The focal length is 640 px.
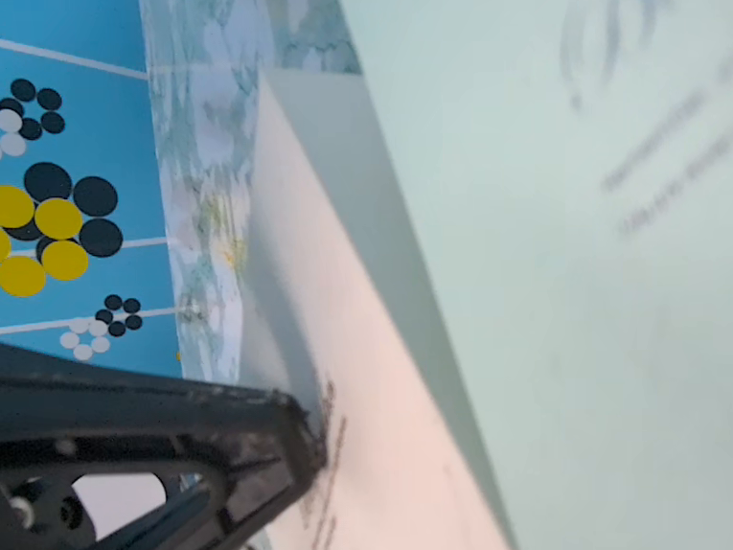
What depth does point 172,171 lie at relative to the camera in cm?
44.4

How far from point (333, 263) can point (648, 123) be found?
5.8 centimetres

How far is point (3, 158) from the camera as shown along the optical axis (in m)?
0.513

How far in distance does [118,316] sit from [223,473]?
18.64 inches

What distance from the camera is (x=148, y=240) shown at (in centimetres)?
55.0

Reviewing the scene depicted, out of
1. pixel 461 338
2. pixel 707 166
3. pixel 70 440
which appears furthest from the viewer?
pixel 70 440

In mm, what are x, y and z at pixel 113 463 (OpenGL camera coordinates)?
(-38, -28, -110)

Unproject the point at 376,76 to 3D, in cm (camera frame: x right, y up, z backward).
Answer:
(0.2, 2.0, -7.5)

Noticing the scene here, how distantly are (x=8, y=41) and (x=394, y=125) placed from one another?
0.497 metres

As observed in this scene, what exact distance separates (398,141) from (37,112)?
49.8cm

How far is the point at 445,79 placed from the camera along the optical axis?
64 mm

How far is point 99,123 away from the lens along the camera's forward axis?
522mm

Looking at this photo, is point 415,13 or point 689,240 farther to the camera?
point 415,13

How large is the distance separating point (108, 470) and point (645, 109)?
98 mm

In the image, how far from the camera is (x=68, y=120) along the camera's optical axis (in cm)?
51.7

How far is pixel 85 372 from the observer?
12.0 centimetres

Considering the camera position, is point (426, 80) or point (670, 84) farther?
point (426, 80)

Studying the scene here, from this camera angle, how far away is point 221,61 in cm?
29.2

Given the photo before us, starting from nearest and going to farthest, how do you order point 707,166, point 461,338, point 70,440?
1. point 707,166
2. point 461,338
3. point 70,440

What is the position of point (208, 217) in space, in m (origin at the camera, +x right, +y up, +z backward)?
(-0.073, 0.025, -0.351)

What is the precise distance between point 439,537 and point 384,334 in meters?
0.024

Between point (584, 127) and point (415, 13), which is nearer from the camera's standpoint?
point (584, 127)

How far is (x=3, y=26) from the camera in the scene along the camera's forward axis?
49.5 centimetres
